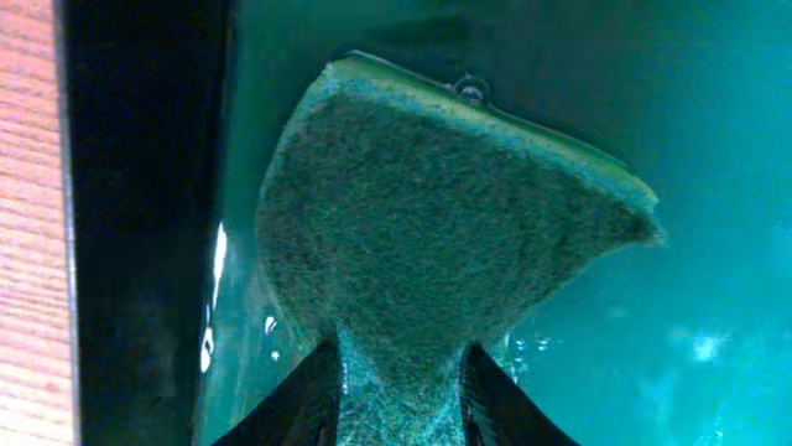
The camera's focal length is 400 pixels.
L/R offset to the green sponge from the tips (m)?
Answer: 0.01 to the right
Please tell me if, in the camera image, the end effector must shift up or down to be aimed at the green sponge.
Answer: up
